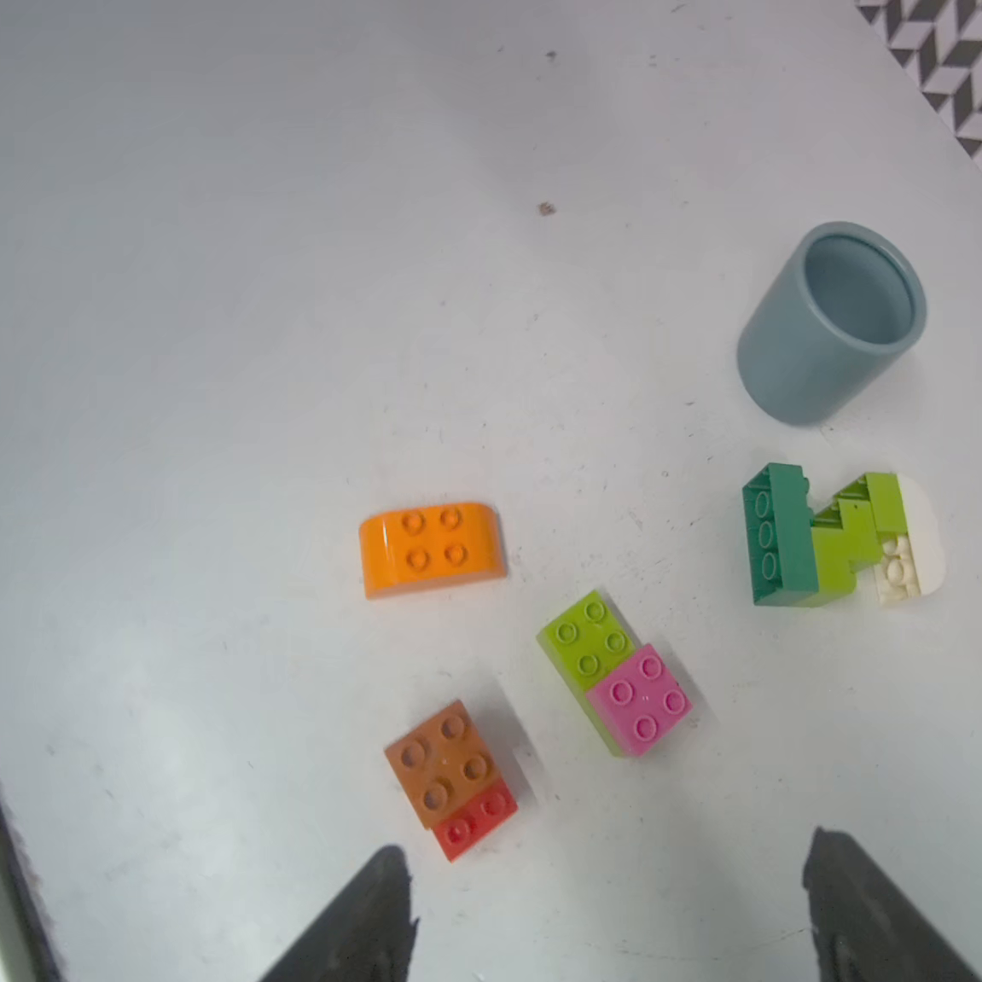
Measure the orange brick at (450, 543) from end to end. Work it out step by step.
Physical span ≈ 6.2 cm
Endpoints: (362, 558), (500, 535)
Span in pixels = √((500 - 362)² + (558 - 535)²) = 140 px
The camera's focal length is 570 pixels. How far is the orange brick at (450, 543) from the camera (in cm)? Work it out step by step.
Depth = focal length · physical span / span in pixels = 570 · 6.2 / 140 = 25.2 cm
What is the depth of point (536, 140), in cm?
36.3
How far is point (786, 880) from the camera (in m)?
0.265
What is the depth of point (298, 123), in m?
0.321
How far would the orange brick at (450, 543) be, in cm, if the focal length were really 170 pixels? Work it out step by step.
Depth = focal length · physical span / span in pixels = 170 · 6.2 / 140 = 7.5 cm
